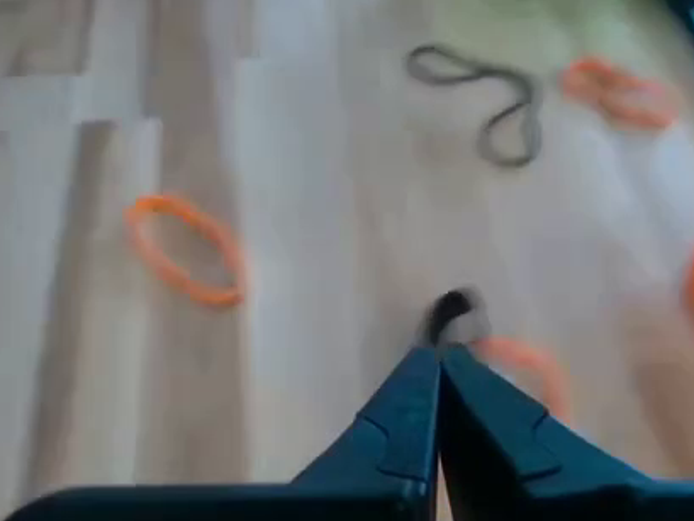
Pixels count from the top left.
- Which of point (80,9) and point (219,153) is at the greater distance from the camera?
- Point (80,9).
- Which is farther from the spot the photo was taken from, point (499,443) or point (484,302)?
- Point (484,302).
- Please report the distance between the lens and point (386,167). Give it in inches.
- 12.2 inches.
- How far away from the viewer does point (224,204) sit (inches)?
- 11.5 inches.
